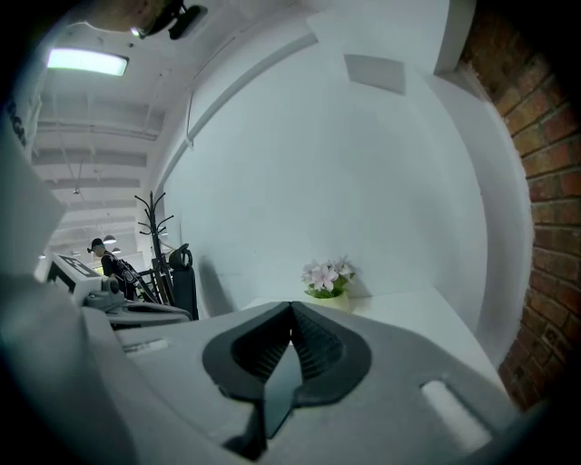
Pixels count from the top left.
Input: Please tell me the depth of the point at [276, 233] as seen from the camera.
1: 37 cm 2: 64 cm
Output: 2
Input: camera to the point at [280, 250] distance pls
1: 12 cm 2: 63 cm 3: 21 cm 4: 37 cm
Output: 2
Input: What is the depth separation between the point at [365, 253] and the point at [192, 283], the farther of the two?
1: 11 cm 2: 48 cm 3: 101 cm 4: 23 cm
Output: 4
Input: what is distance of the point at [391, 278] to the camera
1: 19 cm 2: 29 cm 3: 42 cm
Output: 3
Input: How far is the point at [280, 250] to the point at [308, 232]?
1: 16 cm 2: 8 cm
Output: 1
Input: How far does the camera sit from the point at [274, 138]?
1: 60 cm 2: 124 cm
Output: 1
Input: From the viewpoint of this shot, is the point at [308, 232] under 20 cm away?
1: No 2: Yes
Output: 1
